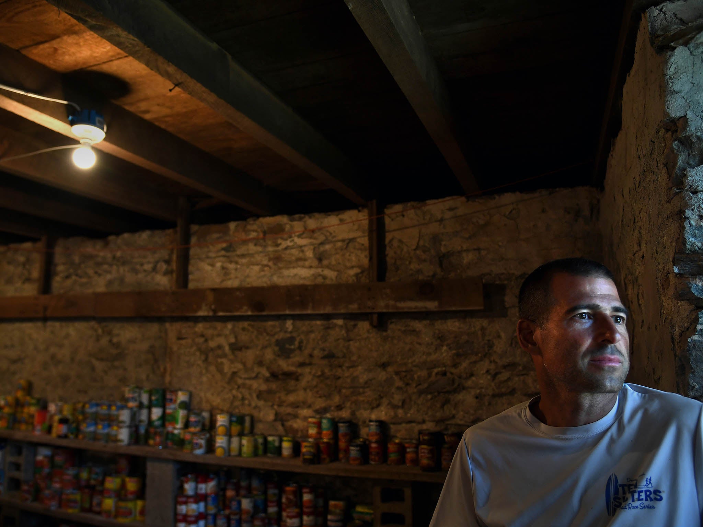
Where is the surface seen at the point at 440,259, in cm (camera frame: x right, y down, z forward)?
(53, -2, 293)

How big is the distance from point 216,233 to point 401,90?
2.06 m

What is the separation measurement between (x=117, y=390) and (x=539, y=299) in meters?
3.45

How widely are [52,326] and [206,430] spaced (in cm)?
177

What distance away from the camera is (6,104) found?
5.87 ft

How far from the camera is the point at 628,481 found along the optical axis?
1.01 metres

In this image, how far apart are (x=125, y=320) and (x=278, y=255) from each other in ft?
4.48

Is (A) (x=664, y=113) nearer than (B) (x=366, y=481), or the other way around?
(A) (x=664, y=113)

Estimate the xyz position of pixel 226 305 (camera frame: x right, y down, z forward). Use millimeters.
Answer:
(-842, 285, 3289)

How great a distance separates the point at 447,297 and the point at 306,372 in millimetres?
1034

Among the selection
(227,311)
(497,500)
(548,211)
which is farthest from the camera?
(227,311)

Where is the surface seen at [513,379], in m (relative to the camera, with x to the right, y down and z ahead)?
(0.88, 0.63, 2.68)

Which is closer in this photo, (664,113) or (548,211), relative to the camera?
(664,113)

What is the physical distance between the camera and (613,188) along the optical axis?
6.81 feet

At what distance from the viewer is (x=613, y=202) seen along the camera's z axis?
6.88ft

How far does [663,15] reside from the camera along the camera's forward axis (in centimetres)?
127

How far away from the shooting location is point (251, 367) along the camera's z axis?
327 centimetres

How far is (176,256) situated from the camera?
11.7 feet

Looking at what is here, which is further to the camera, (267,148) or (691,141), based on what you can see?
(267,148)

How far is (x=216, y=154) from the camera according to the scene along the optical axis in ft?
9.20

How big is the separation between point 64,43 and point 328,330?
2.01 m

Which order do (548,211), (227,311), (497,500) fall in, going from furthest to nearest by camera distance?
(227,311) → (548,211) → (497,500)

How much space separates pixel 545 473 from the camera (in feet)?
3.65
